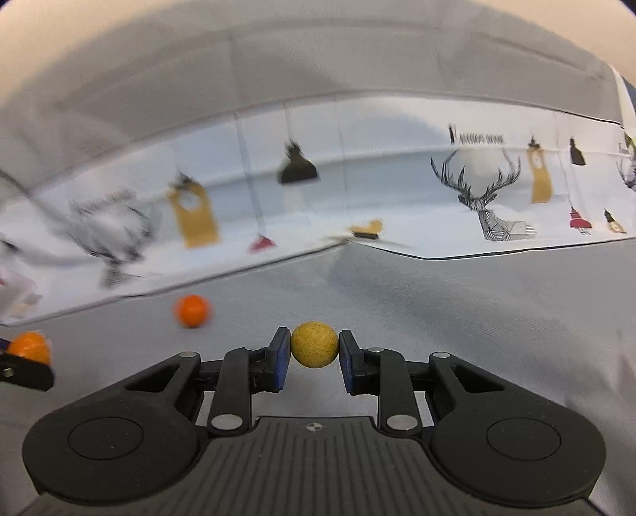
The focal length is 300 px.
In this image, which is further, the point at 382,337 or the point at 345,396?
the point at 382,337

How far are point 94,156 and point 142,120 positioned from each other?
0.109m

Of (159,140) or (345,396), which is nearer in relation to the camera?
(345,396)

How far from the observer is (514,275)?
33.1cm

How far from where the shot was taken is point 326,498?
37mm

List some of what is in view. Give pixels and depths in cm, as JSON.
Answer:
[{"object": "loose orange fruit", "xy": [192, 311], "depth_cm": 31.2}, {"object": "small yellow round fruit", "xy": [314, 343], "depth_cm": 12.6}]

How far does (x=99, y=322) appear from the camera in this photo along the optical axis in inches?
12.77

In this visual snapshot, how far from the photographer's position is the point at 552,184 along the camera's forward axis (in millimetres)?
441

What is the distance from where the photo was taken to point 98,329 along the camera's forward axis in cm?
31.4

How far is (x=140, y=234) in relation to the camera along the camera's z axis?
43.5 centimetres

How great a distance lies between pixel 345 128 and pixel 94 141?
1.335 feet

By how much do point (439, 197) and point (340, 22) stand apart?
328 mm

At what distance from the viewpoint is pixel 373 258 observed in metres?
0.340

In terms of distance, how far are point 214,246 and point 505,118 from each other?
54.8 cm

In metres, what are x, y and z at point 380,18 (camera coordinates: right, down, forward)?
(0.104, -0.395, 0.343)

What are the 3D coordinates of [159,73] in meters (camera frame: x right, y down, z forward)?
(-0.238, -0.294, 0.337)

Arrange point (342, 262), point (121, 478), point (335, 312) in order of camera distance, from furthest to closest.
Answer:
point (342, 262), point (335, 312), point (121, 478)

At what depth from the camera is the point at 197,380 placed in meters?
0.083
